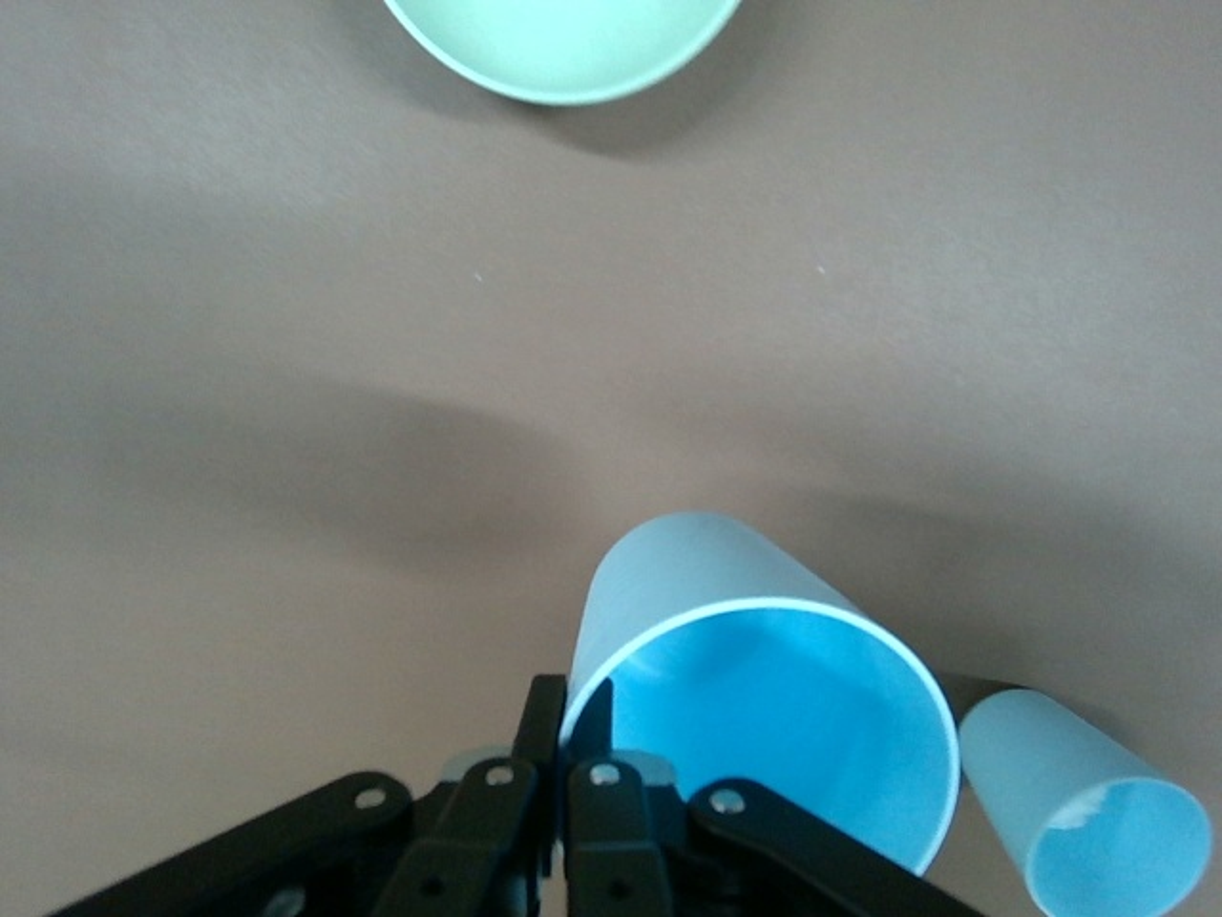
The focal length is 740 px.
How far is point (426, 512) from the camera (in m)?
0.334
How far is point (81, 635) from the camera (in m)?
0.343
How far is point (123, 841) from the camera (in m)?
0.374
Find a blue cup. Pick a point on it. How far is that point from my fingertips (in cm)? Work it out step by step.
Where the fingertips would meet: at (570, 746), depth ≈ 16.4 cm
Blue cup: at (1138, 858), depth ≈ 31.1 cm
Ahead = object depth - fingertip depth = 31.1 - 16.4 = 14.7 cm
Right of the fingertips ≈ 23.1 cm
Down from the fingertips ≈ 10.4 cm
Distance = sqrt(ahead^2 + right^2 + down^2) = sqrt(14.7^2 + 23.1^2 + 10.4^2) = 29.3 cm
